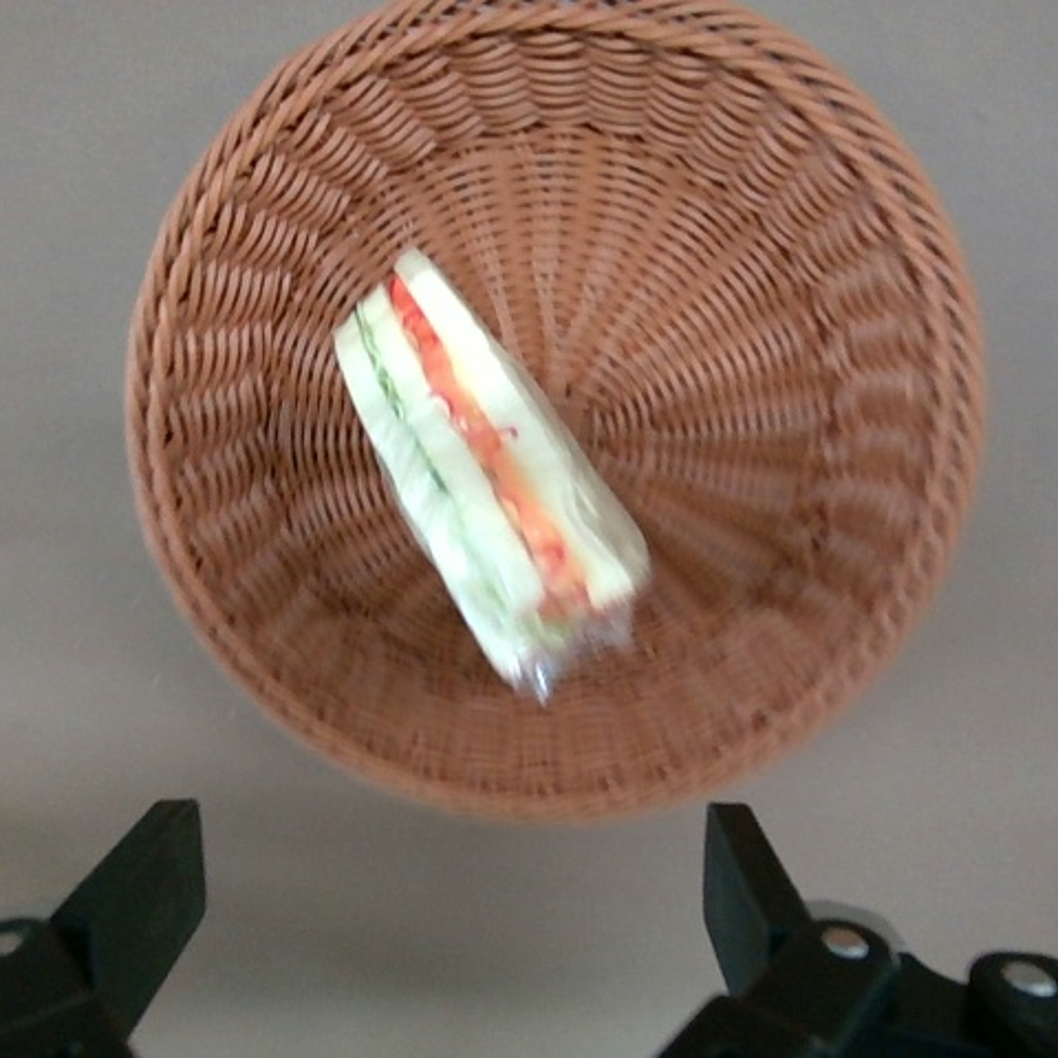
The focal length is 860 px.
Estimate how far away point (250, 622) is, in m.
0.325
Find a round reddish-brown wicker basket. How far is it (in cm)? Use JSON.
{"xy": [814, 375], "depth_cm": 32.8}
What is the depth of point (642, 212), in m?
0.310
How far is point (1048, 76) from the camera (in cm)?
30.8
